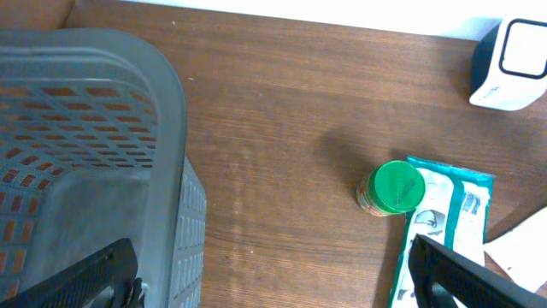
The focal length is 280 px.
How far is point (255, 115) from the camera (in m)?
0.472
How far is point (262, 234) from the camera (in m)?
0.416
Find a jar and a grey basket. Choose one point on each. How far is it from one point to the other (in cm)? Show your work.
Jar: at (391, 187), depth ~ 35.5 cm
Grey basket: at (99, 182), depth ~ 41.5 cm
Difference across the image ~ 41.4 cm
Depth difference = 41.5 - 35.5 = 6.0 cm
Total distance = sqrt(difference across the image**2 + depth difference**2) = sqrt(41.4**2 + 6.0**2) = 41.8 cm
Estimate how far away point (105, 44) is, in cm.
18.0
